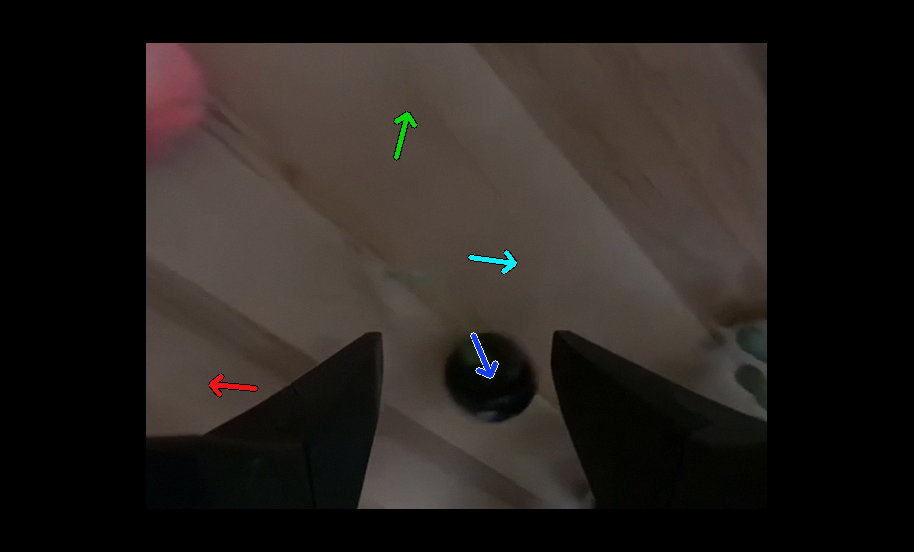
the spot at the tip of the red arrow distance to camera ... 0.123m
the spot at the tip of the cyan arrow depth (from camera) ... 0.117m
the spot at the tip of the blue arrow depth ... 0.117m
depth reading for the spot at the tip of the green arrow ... 0.093m
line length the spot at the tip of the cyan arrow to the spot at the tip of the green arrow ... 0.048m
